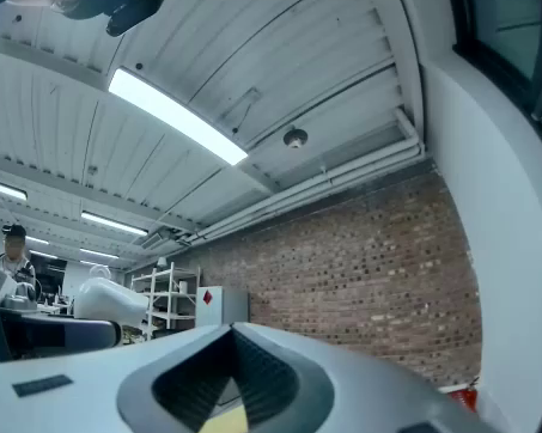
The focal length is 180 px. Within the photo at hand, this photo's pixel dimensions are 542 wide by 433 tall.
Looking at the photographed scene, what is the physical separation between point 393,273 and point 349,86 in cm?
168.9

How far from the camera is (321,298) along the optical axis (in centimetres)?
187.1

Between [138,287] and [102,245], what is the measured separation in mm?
1602

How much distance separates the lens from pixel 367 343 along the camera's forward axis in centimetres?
145.1

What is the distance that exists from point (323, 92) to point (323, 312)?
2.099 metres

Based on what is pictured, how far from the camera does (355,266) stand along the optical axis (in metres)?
1.803

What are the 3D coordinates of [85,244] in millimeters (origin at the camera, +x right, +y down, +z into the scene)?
(-5014, 680, 3332)

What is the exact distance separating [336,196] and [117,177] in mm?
2832

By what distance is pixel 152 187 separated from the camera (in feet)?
7.179

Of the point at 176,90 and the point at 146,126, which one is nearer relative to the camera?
the point at 176,90

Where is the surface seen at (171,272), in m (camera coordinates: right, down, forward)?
(-1.627, 0.921, 2.609)

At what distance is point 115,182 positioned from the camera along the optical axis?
1936 millimetres

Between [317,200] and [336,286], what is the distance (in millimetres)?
1053

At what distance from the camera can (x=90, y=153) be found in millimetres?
1417

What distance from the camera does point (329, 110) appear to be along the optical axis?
1577 mm

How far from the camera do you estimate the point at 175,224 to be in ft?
9.505

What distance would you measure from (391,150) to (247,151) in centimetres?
131.6

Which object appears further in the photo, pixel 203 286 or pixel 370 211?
pixel 203 286

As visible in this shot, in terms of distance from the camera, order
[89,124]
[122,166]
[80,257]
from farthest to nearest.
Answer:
[80,257] → [122,166] → [89,124]

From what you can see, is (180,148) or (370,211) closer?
(180,148)

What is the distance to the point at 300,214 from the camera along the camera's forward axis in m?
2.383

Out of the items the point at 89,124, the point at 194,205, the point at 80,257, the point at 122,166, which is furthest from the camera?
the point at 80,257

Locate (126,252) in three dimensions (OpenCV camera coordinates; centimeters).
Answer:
(-403.6, 98.4, 400.7)
